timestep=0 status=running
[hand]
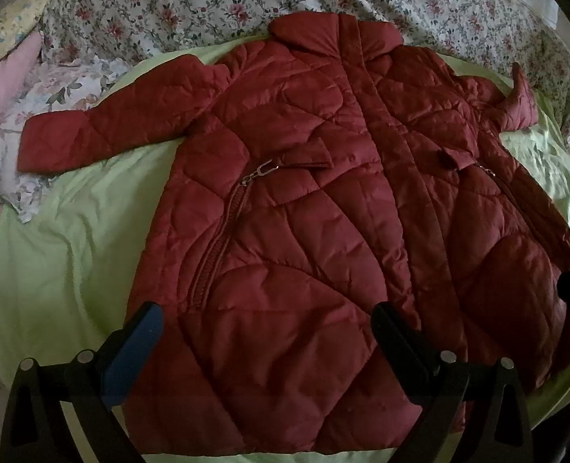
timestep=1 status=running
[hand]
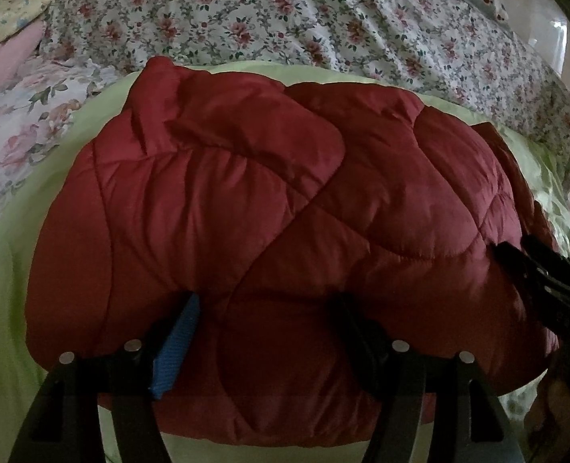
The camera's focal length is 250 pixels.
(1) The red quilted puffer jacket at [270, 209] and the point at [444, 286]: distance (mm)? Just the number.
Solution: 97
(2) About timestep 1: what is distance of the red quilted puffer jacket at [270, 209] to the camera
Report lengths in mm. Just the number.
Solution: 121
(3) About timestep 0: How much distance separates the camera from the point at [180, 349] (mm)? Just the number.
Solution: 150
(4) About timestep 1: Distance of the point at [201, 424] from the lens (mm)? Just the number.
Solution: 79
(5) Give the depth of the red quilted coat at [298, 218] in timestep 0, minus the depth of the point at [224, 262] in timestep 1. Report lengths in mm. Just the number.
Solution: 107
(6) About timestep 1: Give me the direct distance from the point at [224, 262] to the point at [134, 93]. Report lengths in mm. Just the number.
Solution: 168
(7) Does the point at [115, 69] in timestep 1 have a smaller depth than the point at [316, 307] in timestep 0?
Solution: no
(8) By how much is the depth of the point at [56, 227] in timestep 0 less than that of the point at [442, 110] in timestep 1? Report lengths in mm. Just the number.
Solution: 156
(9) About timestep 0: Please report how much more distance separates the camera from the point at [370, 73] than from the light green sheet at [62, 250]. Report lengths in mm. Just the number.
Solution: 103
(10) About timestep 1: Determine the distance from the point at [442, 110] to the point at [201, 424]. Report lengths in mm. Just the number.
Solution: 614
